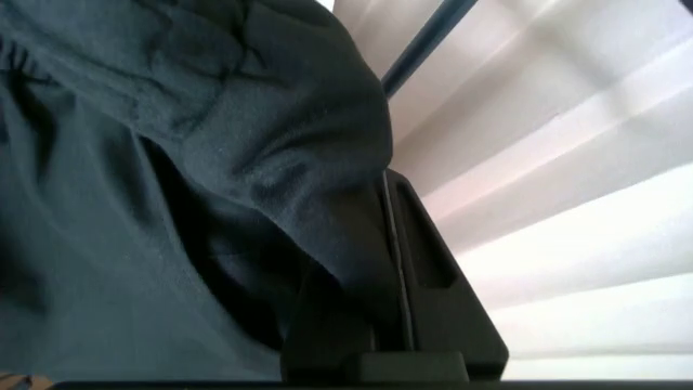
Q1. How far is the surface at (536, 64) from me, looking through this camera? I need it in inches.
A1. 20.2 inches

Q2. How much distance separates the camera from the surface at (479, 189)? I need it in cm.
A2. 70.0 centimetres

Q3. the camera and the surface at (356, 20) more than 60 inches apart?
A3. No

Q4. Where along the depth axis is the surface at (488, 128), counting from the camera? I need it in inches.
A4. 24.3 inches

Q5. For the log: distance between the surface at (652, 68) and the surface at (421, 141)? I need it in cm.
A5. 38.1 centimetres

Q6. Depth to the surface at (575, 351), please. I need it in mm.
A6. 797 millimetres

